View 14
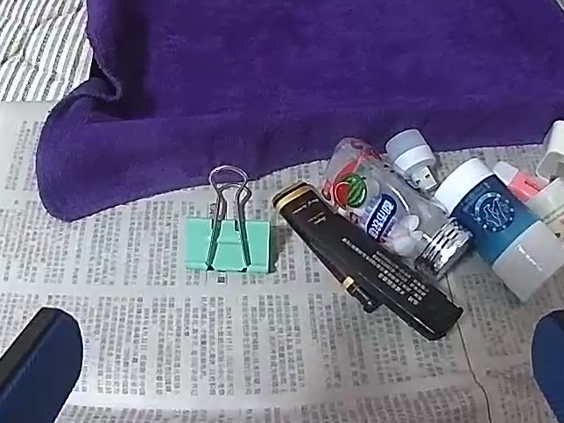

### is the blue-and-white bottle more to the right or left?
right

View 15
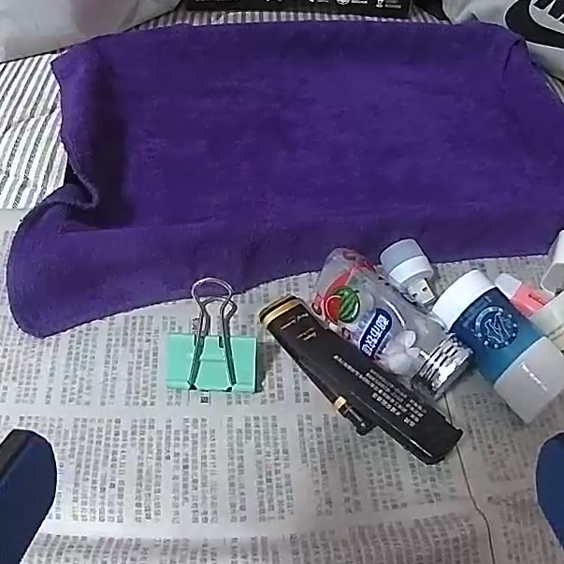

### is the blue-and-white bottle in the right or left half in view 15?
right

